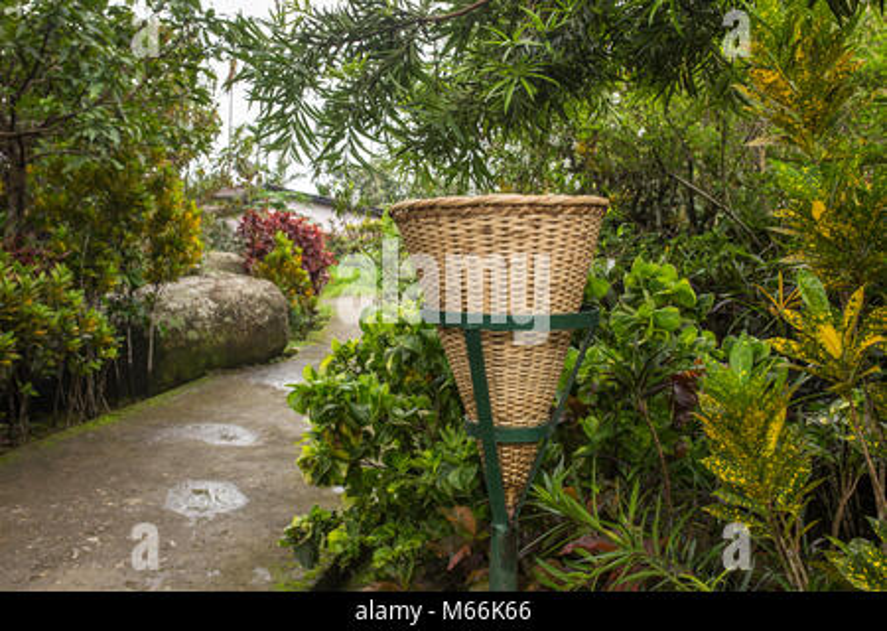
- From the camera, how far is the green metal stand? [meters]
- It's 1.46 meters away.
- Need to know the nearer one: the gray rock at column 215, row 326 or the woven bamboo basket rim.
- I'd say the woven bamboo basket rim.
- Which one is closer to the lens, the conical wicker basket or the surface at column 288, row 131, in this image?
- The conical wicker basket is in front.
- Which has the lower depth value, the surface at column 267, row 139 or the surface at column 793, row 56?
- The surface at column 793, row 56 is in front.
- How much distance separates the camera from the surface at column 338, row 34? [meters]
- Estimated at 1.78 meters.
